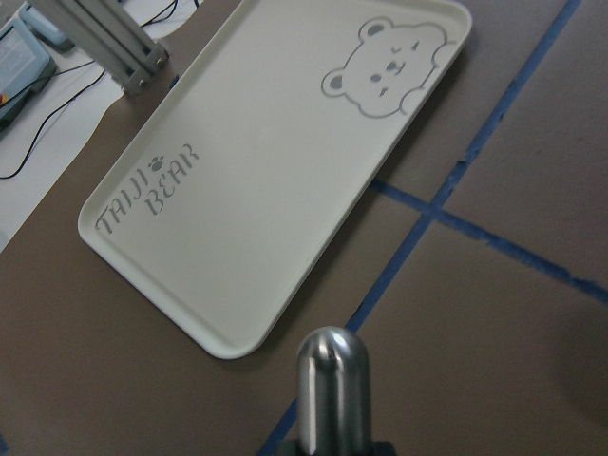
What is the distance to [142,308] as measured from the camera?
40.9 cm

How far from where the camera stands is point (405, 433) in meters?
0.292

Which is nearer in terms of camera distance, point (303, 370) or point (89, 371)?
point (303, 370)

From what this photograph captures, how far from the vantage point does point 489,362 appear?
28.9cm

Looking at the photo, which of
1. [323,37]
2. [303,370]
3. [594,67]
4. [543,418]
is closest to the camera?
[303,370]

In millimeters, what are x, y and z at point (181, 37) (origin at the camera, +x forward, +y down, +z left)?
(530, -232, 147)

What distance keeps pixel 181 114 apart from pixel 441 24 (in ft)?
0.904

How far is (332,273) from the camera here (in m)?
0.353

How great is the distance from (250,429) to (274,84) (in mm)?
322

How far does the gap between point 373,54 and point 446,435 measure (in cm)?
33.2

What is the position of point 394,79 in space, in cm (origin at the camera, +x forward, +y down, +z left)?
(40.3, -13.8, -8.2)

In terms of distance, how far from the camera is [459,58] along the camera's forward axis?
0.389 m

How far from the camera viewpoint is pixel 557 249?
11.82 inches

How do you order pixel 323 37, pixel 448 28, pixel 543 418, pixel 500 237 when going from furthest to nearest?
pixel 323 37, pixel 448 28, pixel 500 237, pixel 543 418

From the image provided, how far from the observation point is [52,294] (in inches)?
18.14

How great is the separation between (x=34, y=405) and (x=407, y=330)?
14.02 inches

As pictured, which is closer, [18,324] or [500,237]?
[500,237]

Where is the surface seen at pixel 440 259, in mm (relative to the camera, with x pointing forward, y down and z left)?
(327, 22, -100)

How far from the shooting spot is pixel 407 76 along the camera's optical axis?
15.72 inches

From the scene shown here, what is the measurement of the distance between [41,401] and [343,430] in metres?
0.399

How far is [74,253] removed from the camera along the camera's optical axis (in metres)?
0.471

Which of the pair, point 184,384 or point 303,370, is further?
point 184,384

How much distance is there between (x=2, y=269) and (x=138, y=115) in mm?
236
